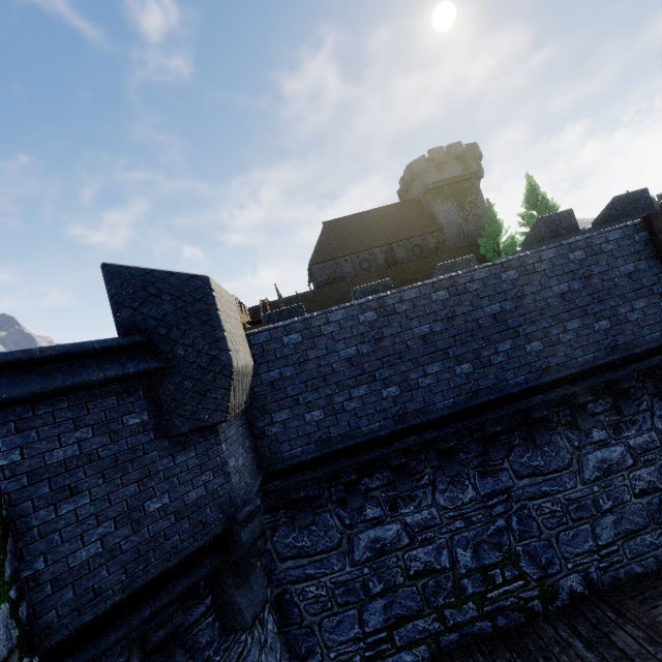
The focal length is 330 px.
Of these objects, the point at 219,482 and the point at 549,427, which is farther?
the point at 549,427

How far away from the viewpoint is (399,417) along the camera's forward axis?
6258 mm

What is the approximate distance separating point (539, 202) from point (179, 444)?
3631 cm

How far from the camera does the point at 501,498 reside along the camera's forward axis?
673 cm

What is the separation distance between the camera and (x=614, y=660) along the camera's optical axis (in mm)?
5430

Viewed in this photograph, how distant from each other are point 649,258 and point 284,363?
7.80 meters

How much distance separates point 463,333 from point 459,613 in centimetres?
548

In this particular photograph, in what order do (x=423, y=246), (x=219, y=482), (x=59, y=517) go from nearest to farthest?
(x=59, y=517) → (x=219, y=482) → (x=423, y=246)

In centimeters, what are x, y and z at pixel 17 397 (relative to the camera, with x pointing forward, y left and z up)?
(295, 279, -59)

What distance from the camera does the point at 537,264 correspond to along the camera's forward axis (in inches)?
265

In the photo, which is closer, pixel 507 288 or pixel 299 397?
pixel 299 397

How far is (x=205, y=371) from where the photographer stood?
13.1 ft

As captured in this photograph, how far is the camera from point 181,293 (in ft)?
13.3

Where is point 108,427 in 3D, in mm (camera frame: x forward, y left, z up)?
(3539, 2383, -1034)

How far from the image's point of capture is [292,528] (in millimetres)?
6430

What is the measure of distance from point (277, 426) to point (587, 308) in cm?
657

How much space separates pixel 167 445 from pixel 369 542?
184 inches

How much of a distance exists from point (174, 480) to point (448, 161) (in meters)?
41.6

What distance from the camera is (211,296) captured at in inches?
161

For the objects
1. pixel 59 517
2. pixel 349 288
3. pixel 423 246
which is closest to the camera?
pixel 59 517

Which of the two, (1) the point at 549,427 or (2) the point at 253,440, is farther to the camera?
(1) the point at 549,427

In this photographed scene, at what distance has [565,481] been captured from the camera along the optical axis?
6.84 m

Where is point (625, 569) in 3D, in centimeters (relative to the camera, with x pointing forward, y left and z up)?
(675, -600, -486)
